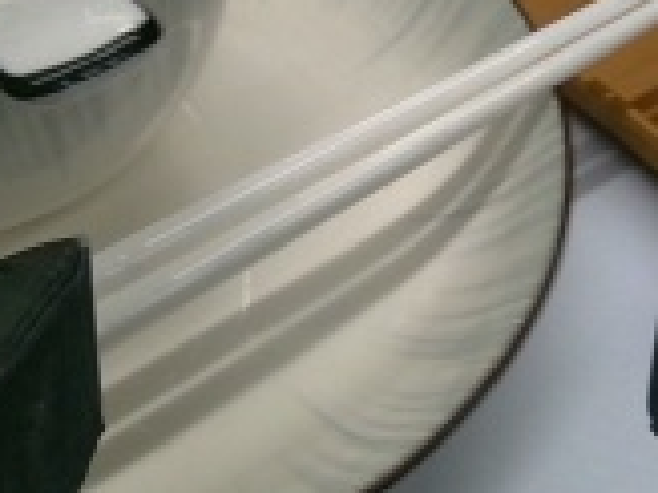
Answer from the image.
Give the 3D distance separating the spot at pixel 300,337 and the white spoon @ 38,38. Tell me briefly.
The estimated distance from the white spoon @ 38,38 to the spot at pixel 300,337 is 3.3 in.
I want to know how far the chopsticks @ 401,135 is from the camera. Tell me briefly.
The estimated depth of the chopsticks @ 401,135 from the camera is 6.8 in.
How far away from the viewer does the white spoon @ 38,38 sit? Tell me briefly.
The white spoon @ 38,38 has a depth from the camera of 3.5 in.
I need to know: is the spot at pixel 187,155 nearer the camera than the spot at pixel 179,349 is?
no
